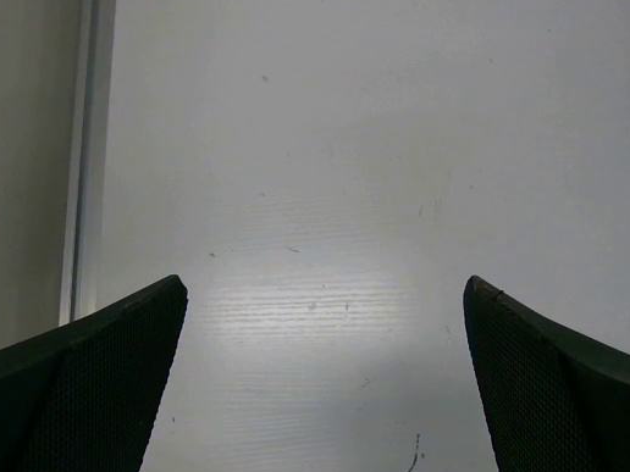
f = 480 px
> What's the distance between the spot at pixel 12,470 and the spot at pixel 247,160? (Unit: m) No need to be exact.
0.39 m
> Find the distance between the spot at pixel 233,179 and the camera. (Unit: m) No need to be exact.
0.45 m
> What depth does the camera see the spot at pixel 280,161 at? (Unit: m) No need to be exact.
0.44 m
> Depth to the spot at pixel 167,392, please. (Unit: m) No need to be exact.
0.41 m
